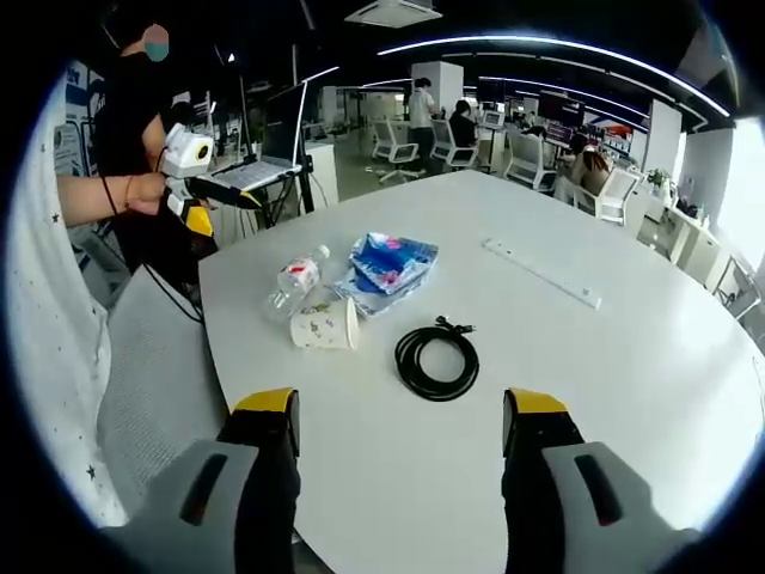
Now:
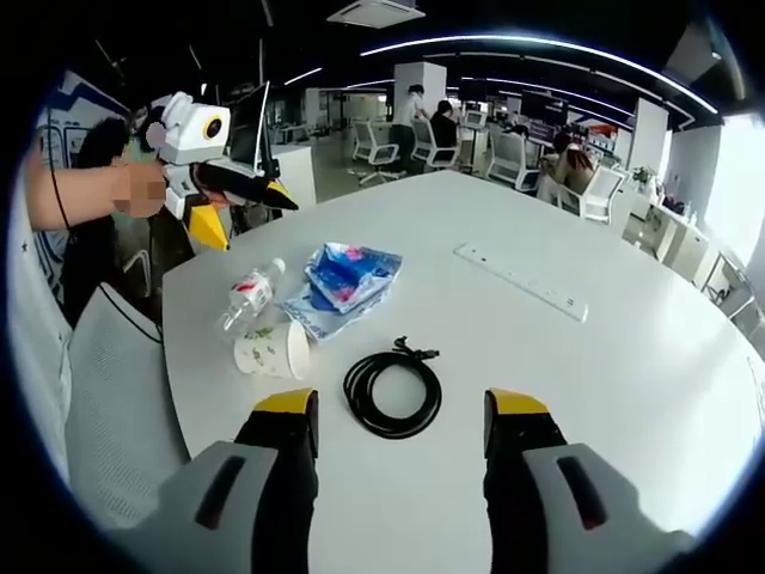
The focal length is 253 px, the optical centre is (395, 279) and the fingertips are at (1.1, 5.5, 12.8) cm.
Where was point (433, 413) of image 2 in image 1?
[472, 378]
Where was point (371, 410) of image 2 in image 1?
[418, 375]
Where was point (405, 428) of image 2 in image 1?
[449, 391]
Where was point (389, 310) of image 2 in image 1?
[428, 292]
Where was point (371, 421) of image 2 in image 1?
[418, 385]
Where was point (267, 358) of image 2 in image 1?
[325, 330]
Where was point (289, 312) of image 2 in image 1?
[339, 292]
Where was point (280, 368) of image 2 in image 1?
[337, 340]
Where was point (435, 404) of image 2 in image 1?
[474, 371]
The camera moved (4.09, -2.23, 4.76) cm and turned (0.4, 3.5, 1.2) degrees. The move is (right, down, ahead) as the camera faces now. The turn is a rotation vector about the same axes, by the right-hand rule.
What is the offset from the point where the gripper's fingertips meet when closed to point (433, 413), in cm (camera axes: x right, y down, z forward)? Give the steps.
Match in image 1: (472, 378)
Lens distortion: too large to triangulate
Depth by eye ≈ 24.8 cm
Right of the camera ≈ 4.2 cm
Down from the camera ≈ 14.7 cm
Offset = (right, down, depth) − fingertips = (4.2, 14.7, 24.8) − (1.1, 5.5, 12.8) = (3.1, 9.2, 12.0) cm
Would closing now pinch that exact spot? no
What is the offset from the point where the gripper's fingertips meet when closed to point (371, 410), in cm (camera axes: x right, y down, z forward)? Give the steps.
Match in image 1: (418, 375)
Lens distortion: too large to triangulate
Depth by eye ≈ 24.9 cm
Right of the camera ≈ -2.7 cm
Down from the camera ≈ 14.4 cm
Offset = (right, down, depth) − fingertips = (-2.7, 14.4, 24.9) − (1.1, 5.5, 12.8) = (-3.8, 8.9, 12.1) cm
Would closing now pinch that exact spot? no
